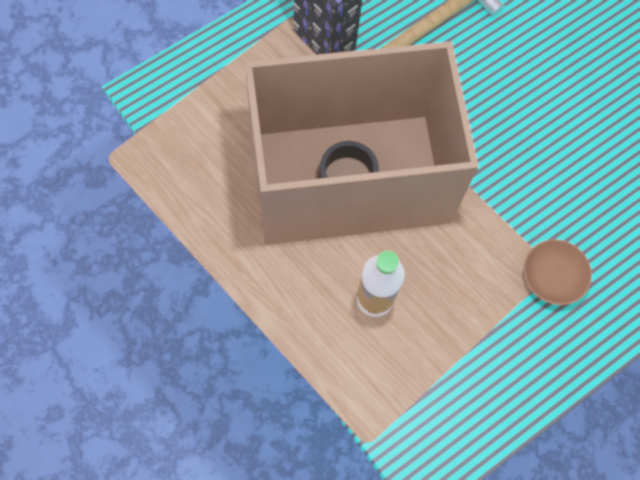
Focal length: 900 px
Next: point [61, 352] or the bottle at [380, 284], which is closer to the camera? the bottle at [380, 284]
How far does the camera sit from point [30, 247]? Roughly is fine. 2.2m
How far is the bowl at [557, 271] from me, looking through this camera? Roughly is fine. 1.4m
Is point [492, 10] less than 2.9m from the camera? yes
